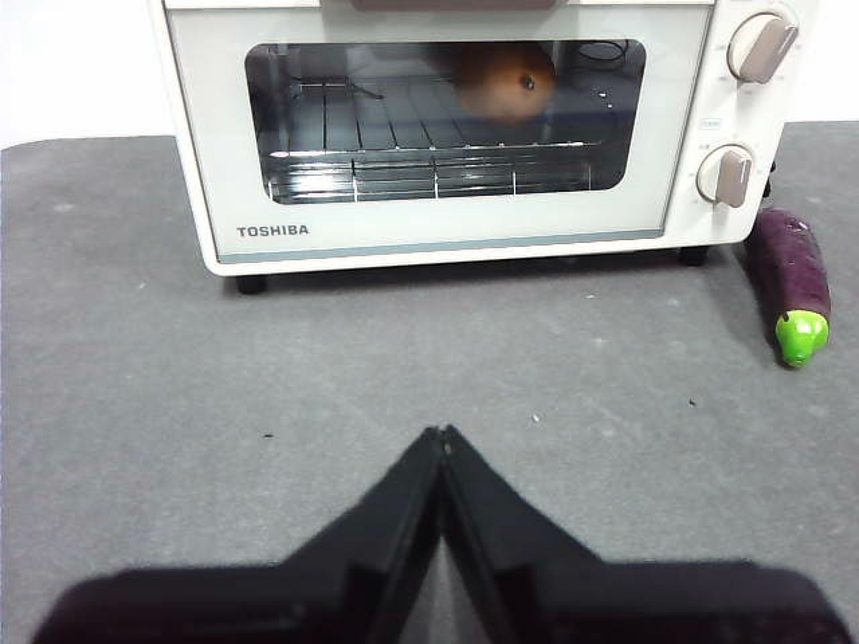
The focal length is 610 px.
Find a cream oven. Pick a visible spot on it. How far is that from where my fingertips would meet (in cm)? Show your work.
Where the fingertips would meet: pixel (444, 469), depth: about 12.3 cm
Cream oven: pixel (455, 234), depth: about 38.8 cm
Ahead = object depth - fingertip depth = 38.8 - 12.3 = 26.5 cm
Right of the fingertips: about 0.9 cm
Down from the fingertips: about -8.6 cm
Straight-line distance = sqrt(ahead^2 + right^2 + down^2) = sqrt(26.5^2 + 0.9^2 + (-8.6)^2) = 27.9 cm
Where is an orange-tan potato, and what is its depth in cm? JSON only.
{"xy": [505, 81], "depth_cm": 34.2}
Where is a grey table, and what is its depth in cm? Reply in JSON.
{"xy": [200, 401], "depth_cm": 31.9}
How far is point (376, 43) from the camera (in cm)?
31.9
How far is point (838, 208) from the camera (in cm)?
54.4
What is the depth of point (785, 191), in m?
0.579
